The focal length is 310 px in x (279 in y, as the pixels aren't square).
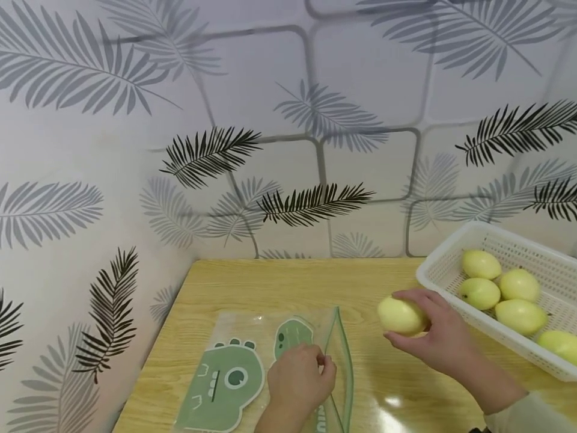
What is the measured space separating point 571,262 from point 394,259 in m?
0.366

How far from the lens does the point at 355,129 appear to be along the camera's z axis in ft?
1.878

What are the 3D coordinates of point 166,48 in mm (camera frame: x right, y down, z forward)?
(-187, -288, 497)

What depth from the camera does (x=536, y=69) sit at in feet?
1.525

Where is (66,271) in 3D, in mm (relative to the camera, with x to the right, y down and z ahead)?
(-345, 95, 512)

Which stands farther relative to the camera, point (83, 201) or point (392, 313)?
point (83, 201)

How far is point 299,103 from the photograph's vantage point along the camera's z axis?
1.787ft

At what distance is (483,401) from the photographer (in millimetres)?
359

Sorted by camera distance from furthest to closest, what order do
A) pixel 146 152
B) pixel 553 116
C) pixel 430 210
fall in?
pixel 430 210 → pixel 146 152 → pixel 553 116

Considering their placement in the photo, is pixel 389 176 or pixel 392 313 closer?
pixel 392 313

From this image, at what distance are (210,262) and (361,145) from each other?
1.800 ft

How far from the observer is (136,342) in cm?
65.4

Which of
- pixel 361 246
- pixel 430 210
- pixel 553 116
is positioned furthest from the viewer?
pixel 361 246

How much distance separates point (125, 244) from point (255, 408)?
0.430 metres

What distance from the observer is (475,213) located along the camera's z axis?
70.5 centimetres

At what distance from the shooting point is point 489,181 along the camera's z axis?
24.91 inches

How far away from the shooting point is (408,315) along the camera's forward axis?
0.464 metres

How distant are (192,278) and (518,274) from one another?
78.3 centimetres

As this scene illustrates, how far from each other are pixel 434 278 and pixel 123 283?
25.44 inches

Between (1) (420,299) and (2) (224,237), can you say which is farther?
(2) (224,237)

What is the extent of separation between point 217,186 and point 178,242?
22.8cm

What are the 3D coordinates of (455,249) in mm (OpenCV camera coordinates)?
(396, 87, 709)

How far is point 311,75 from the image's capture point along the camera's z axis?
51.3 centimetres
